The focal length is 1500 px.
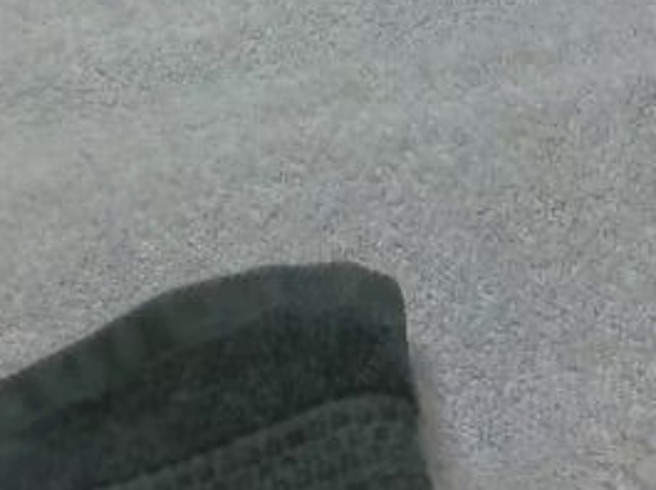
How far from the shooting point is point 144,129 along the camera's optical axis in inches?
14.50

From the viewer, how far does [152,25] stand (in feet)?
1.276

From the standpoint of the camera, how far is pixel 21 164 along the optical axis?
1.208 feet

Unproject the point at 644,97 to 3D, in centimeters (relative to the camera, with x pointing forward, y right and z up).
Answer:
(34.5, 7.3, 3.4)

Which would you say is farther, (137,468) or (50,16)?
(50,16)

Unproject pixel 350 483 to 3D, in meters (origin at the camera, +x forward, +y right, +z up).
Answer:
(0.285, 0.004, -0.045)

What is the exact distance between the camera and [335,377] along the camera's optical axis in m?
0.302

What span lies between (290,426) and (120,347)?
1.72 inches

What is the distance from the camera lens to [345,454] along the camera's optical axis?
0.289 metres

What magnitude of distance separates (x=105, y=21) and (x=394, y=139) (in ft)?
0.294

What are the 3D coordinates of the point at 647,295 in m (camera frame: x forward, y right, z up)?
(0.312, 0.067, -0.011)

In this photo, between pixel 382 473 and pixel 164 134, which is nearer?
pixel 382 473

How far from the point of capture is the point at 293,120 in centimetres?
36.2

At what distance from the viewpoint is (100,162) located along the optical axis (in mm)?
365

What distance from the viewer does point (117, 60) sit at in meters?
0.384

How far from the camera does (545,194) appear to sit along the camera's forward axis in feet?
1.096

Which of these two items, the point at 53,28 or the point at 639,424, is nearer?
the point at 639,424

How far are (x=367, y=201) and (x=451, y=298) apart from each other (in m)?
0.035

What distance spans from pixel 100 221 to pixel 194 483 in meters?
0.084

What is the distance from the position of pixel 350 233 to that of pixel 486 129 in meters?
0.041

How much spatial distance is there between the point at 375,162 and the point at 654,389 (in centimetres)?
8.9
